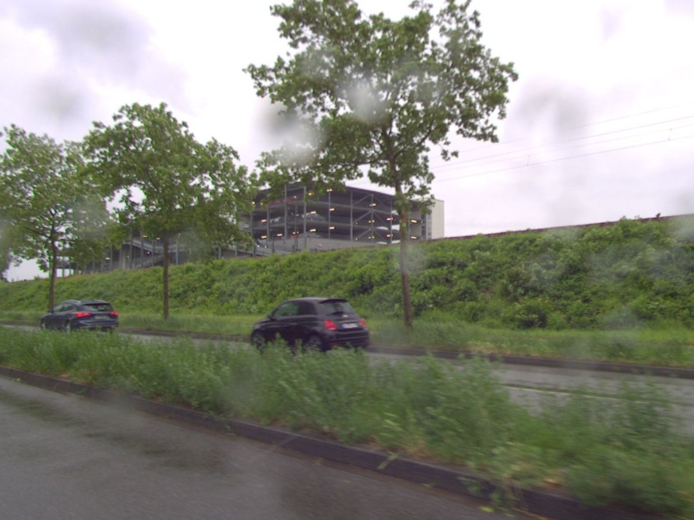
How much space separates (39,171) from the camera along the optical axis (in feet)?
125

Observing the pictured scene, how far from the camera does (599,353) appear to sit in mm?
12006

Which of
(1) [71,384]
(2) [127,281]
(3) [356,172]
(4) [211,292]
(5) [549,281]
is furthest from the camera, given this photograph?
(2) [127,281]

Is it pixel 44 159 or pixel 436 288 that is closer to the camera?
pixel 436 288

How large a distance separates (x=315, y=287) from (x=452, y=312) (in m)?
14.5

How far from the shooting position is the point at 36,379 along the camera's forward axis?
34.6 feet

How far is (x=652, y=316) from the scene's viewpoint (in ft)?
74.7

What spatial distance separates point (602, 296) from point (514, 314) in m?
4.11

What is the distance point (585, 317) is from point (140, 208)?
22196 mm

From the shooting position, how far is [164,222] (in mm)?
26241

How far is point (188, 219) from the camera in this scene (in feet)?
89.2

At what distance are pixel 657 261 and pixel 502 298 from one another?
7801 mm

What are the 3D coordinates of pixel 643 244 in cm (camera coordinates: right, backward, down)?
(1515, -2864, -79)

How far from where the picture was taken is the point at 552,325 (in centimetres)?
2483

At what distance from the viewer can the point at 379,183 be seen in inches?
701

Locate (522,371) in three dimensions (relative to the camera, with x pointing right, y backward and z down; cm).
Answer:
(390, -1252, 242)

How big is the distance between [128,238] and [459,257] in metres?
18.7

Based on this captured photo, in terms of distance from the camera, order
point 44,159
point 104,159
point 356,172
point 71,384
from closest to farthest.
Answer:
point 71,384 < point 356,172 < point 104,159 < point 44,159

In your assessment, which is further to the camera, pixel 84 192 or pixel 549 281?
pixel 84 192

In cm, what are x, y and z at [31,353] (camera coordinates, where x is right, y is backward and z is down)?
(-593, -1143, 174)

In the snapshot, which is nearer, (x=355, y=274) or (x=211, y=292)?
(x=355, y=274)

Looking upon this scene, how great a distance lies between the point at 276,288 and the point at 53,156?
17.5 metres

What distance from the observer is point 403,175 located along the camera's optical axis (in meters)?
17.9
